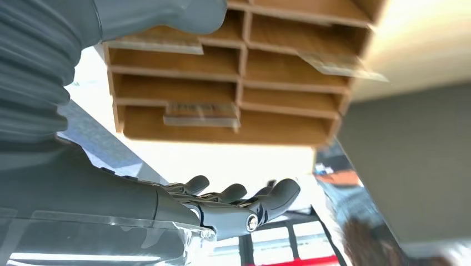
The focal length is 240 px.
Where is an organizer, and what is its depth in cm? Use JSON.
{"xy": [274, 67], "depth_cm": 21.7}
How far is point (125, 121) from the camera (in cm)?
21.2
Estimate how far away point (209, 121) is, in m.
0.17
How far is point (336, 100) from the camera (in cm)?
23.4
